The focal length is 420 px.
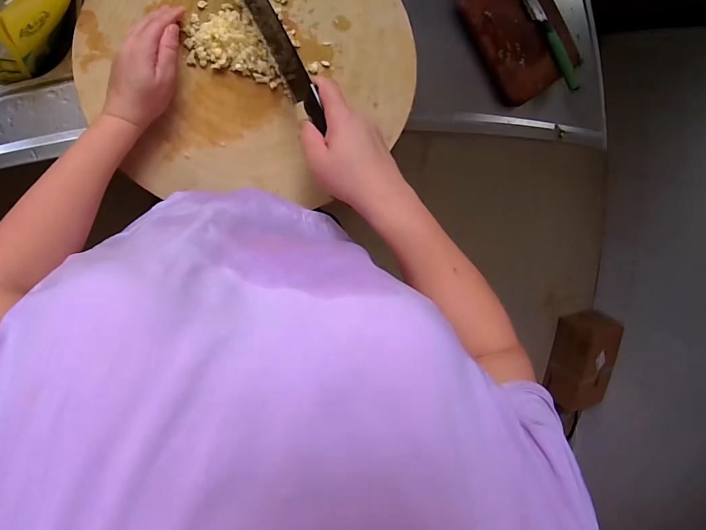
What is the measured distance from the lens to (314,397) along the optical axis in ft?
0.627

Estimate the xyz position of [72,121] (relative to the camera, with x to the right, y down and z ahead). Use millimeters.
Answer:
(-323, -178, 395)

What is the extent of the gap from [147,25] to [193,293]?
287 mm

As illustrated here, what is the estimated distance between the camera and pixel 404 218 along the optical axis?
1.164ft

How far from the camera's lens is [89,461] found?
0.124 metres

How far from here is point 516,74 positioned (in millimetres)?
585

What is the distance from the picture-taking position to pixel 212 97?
1.324ft

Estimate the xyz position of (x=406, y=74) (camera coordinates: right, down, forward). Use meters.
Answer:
(0.076, -0.232, 0.478)

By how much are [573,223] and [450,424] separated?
2004mm

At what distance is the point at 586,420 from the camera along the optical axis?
191.2 cm

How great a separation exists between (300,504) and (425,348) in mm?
115

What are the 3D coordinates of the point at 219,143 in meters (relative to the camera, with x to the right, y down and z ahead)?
(-0.138, -0.132, 0.418)

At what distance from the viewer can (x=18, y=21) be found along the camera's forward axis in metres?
0.277

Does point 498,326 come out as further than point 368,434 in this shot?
Yes

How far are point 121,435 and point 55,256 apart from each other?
0.581 feet

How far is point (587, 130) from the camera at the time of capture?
67.9 centimetres

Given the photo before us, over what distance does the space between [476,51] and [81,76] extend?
0.538 meters

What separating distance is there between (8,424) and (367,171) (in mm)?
317

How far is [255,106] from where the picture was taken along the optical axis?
1.389 feet
